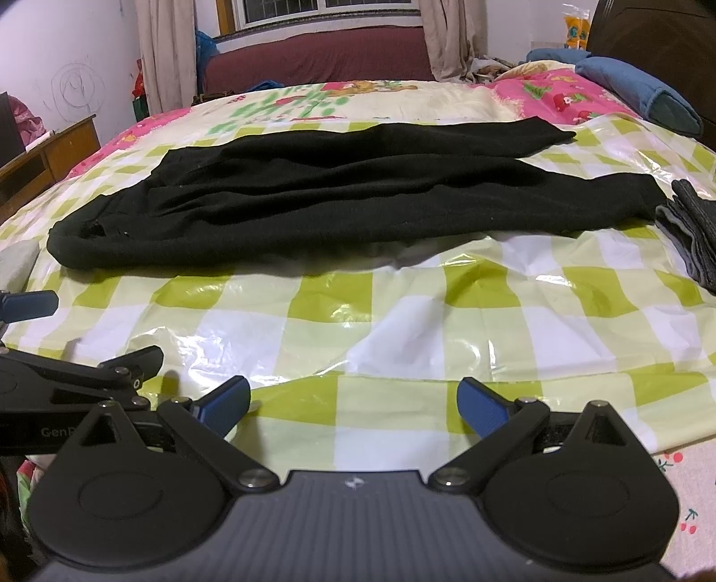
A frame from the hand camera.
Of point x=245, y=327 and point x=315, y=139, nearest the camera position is point x=245, y=327.
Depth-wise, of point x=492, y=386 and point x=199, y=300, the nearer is point x=492, y=386.
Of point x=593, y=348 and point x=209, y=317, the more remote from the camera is point x=209, y=317.
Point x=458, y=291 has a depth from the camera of 21 centimetres.
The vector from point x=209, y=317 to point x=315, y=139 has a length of 25 centimetres.
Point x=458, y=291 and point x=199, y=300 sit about 18 centimetres from each other.
